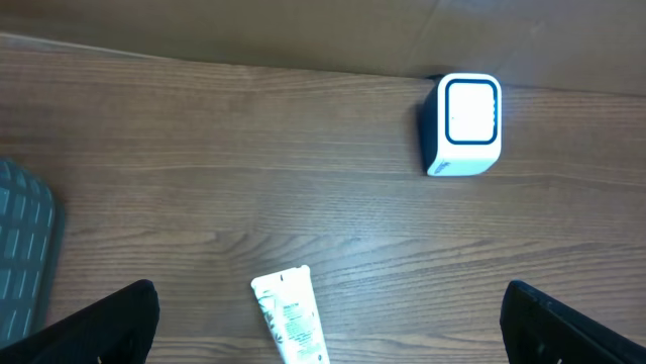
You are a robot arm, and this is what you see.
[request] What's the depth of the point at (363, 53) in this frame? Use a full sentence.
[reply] Along the camera's viewing axis, the point at (363, 53) is 18.8 inches out.
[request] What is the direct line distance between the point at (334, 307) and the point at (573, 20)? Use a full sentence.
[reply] The point at (573, 20) lies at a distance from the point at (334, 307) of about 18.5 inches.
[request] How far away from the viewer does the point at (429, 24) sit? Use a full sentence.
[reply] The point at (429, 24) lies at roughly 16.7 inches from the camera.
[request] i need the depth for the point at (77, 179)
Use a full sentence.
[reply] The point at (77, 179) lies at roughly 16.5 inches from the camera.
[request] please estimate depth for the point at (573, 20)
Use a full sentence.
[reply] Seen from the camera, the point at (573, 20) lies at a depth of 16.1 inches.
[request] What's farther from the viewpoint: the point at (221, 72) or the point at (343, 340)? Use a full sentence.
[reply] Comparing the point at (221, 72) with the point at (343, 340), the object at greater depth is the point at (221, 72).
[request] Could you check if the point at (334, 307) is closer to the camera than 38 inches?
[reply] yes
